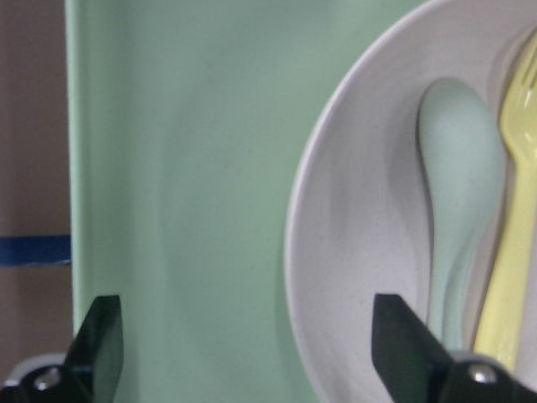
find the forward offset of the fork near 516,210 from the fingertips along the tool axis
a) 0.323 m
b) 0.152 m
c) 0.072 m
c

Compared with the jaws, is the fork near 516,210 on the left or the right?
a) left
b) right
b

